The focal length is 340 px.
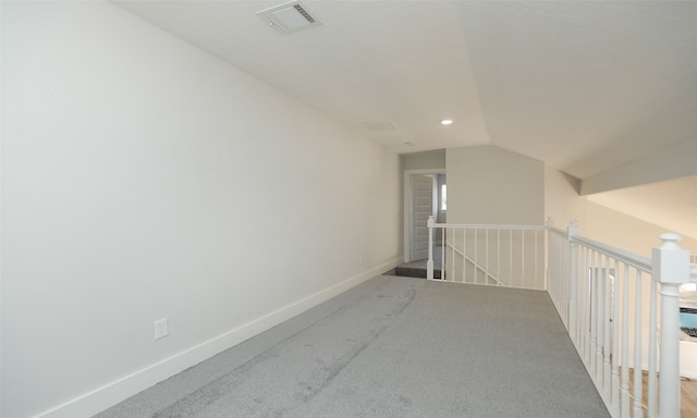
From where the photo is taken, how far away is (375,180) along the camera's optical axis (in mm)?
5324

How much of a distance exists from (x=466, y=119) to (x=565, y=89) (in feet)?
5.24

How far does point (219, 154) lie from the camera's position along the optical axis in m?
2.51

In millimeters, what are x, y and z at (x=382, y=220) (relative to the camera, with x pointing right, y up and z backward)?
(575, -192, -5637)

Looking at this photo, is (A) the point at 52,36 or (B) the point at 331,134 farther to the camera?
(B) the point at 331,134

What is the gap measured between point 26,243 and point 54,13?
1.10 metres

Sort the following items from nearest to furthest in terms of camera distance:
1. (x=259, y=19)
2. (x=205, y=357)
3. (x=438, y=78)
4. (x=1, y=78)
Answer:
(x=1, y=78) < (x=259, y=19) < (x=205, y=357) < (x=438, y=78)

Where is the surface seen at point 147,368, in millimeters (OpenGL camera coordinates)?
(-1200, -953, -2010)

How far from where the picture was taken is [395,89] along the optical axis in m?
3.07

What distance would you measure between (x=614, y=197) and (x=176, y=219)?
212 inches

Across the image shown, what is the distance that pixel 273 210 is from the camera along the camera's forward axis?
3.07m

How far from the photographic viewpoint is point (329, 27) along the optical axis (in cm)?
208

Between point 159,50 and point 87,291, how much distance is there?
4.85 ft

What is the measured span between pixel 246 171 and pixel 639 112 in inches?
114

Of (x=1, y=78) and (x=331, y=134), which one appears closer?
(x=1, y=78)

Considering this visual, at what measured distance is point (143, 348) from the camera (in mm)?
1999

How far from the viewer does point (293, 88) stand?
10.2ft

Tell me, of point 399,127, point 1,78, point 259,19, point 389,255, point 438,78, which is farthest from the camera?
point 389,255

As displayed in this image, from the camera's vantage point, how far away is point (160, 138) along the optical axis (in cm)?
211

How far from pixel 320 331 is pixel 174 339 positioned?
1.13 m

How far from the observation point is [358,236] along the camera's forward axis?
15.6 ft

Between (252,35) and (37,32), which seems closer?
(37,32)

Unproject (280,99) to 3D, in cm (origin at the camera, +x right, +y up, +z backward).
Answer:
(-64, 102, -315)
